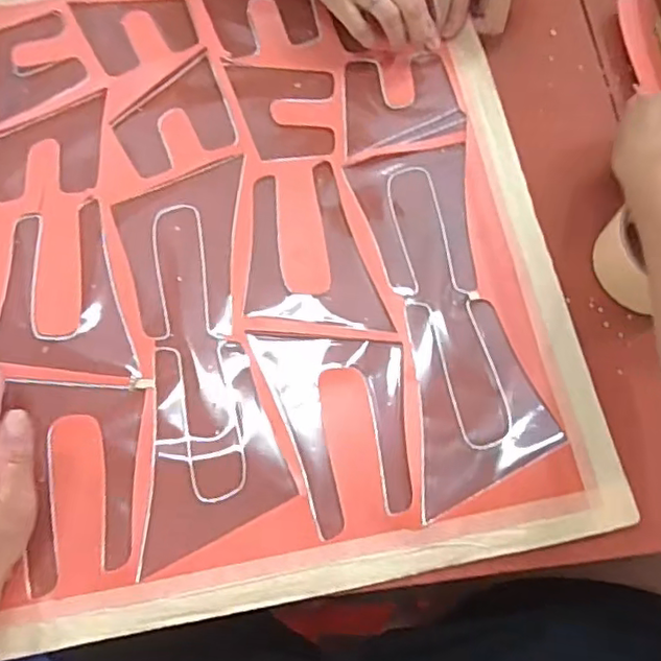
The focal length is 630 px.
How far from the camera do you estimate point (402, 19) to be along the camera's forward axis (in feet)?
1.69

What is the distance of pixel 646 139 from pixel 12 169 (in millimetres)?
504

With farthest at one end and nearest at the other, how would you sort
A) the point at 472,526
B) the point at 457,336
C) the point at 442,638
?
the point at 442,638
the point at 457,336
the point at 472,526

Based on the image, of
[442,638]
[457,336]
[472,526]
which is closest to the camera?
[472,526]

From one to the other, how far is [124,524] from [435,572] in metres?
0.21

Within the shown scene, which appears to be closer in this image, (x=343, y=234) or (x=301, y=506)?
(x=301, y=506)

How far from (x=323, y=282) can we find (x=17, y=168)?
0.28 meters

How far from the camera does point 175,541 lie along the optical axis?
1.446ft

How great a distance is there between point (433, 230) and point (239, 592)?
1.003 ft

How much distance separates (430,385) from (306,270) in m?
0.13

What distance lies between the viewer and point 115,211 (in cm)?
52.0

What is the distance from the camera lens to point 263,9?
1.892ft

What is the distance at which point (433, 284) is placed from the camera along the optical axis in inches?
19.38

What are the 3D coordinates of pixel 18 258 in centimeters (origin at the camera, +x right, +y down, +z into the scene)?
(-24.9, -5.8, 51.2)

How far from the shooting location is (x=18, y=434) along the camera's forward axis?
0.41 meters

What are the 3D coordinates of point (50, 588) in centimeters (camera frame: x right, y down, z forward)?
(-18.8, 17.4, 43.9)

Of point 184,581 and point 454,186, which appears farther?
point 454,186

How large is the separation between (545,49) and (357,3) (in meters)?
0.18

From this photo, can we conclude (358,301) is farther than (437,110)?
No

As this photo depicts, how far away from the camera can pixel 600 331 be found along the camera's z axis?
1.565 ft

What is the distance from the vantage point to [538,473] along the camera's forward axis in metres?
0.44

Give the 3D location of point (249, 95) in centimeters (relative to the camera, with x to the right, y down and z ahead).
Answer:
(-7.2, -20.9, 55.2)

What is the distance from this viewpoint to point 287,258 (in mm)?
502
